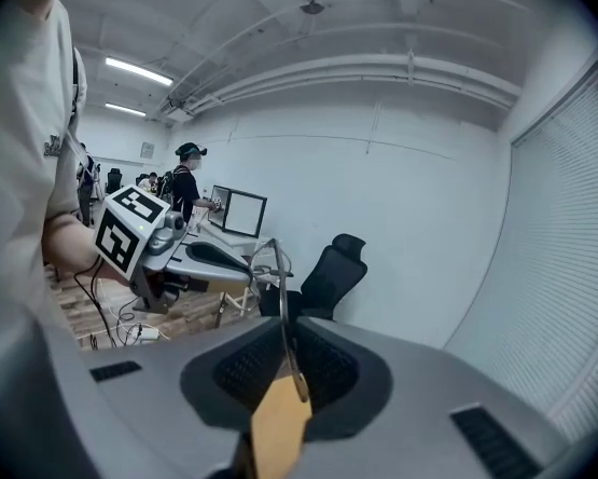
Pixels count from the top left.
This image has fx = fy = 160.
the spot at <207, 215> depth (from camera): 1.919 meters
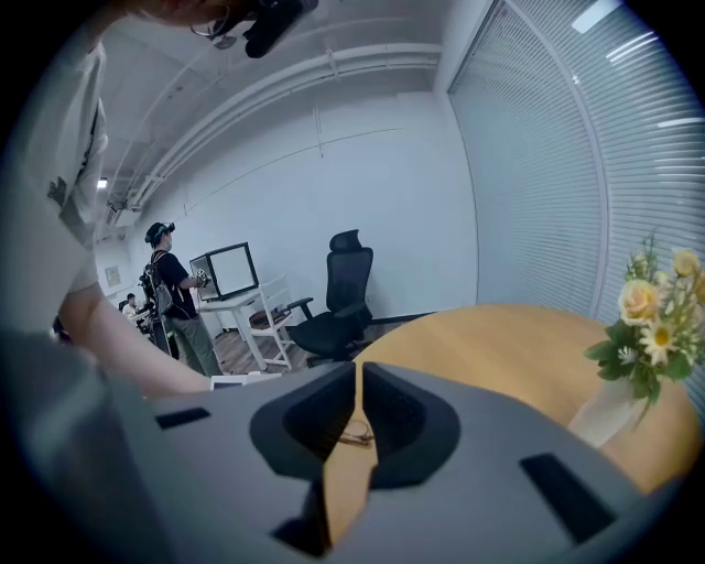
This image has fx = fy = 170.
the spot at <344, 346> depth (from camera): 1.127 meters
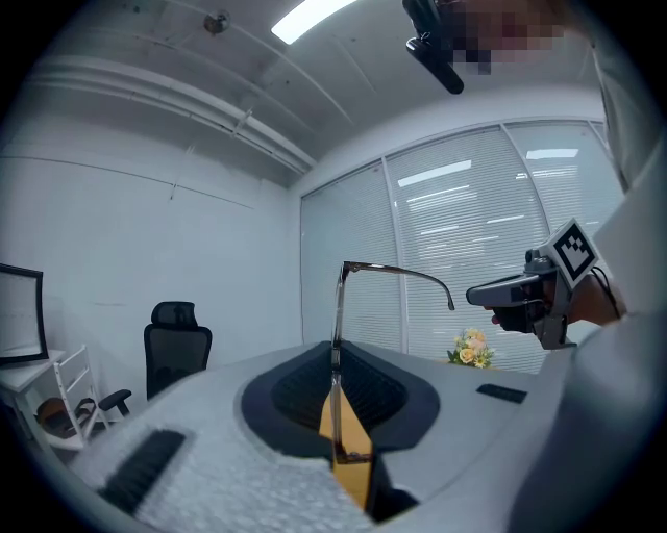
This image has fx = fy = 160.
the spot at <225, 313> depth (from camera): 1.292 meters
